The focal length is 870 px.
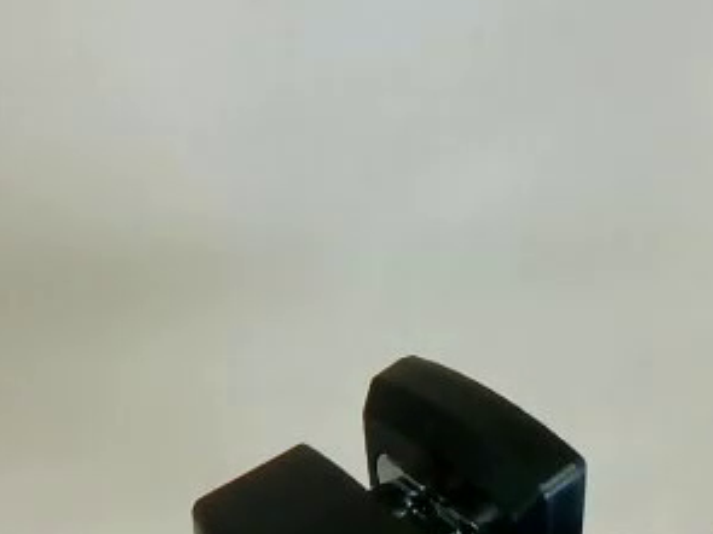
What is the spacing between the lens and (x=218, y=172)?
271 millimetres

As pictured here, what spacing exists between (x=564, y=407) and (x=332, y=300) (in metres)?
0.118

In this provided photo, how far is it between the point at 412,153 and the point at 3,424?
0.164 m

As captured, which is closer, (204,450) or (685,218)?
(204,450)

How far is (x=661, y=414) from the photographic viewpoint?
0.375 metres

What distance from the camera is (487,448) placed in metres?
0.113

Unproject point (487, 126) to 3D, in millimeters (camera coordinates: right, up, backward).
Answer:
(46, 49, -301)

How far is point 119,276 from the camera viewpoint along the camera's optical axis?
0.883ft

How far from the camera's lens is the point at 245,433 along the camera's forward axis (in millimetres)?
301

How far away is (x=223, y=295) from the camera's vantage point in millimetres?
283

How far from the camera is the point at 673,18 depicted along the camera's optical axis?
1.038ft

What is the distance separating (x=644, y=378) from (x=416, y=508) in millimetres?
270

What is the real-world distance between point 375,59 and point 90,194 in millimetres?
101

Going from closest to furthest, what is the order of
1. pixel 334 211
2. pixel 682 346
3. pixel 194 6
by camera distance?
pixel 194 6
pixel 334 211
pixel 682 346

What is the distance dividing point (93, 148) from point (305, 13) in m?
0.078

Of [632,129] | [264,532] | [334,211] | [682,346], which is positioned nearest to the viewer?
[264,532]

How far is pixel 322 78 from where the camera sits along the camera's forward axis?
274mm

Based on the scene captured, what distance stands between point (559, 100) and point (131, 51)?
0.153 meters

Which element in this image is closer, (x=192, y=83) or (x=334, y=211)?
(x=192, y=83)

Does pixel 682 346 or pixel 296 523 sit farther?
pixel 682 346

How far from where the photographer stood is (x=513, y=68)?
298mm

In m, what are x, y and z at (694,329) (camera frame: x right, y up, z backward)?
(0.150, -0.028, -0.367)

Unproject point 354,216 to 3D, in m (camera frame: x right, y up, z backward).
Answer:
(-0.001, 0.017, -0.292)
